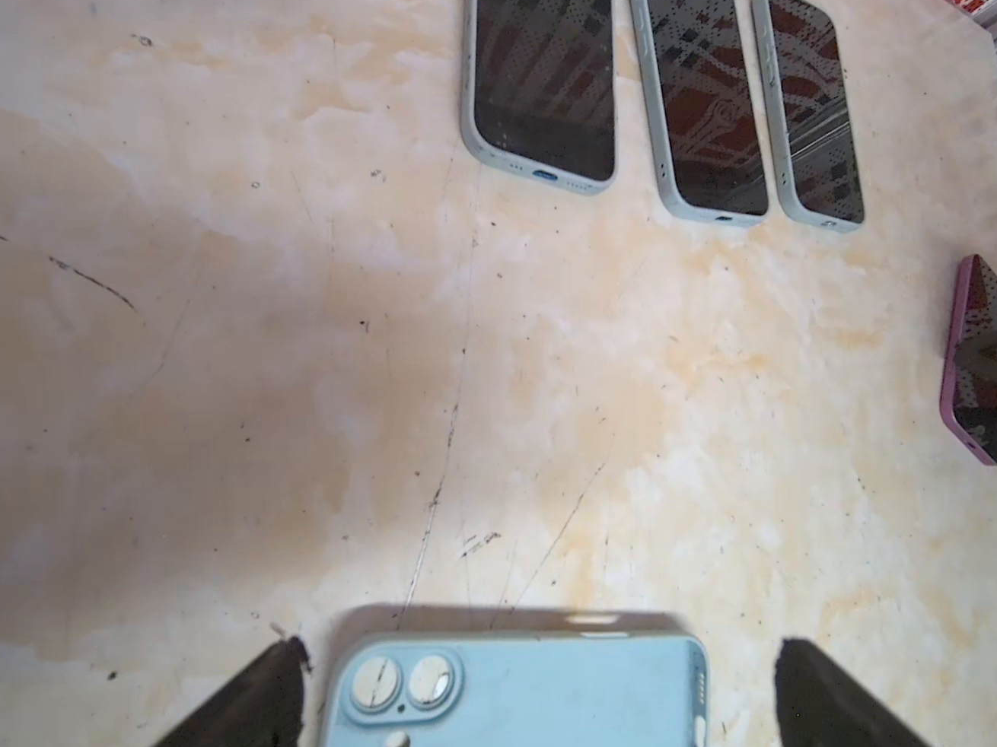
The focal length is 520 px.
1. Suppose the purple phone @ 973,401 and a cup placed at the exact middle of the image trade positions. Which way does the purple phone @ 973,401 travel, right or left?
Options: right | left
left
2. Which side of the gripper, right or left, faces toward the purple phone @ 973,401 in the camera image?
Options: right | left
right
